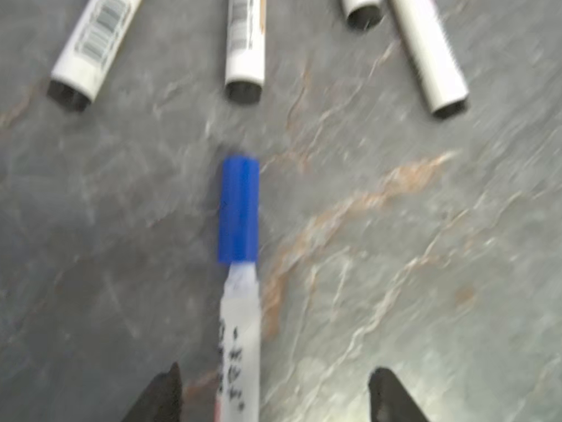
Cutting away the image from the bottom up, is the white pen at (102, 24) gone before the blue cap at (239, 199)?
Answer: no
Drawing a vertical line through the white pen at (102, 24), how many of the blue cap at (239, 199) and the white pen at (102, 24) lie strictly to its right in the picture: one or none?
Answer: one
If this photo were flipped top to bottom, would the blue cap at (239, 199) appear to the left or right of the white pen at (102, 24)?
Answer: right
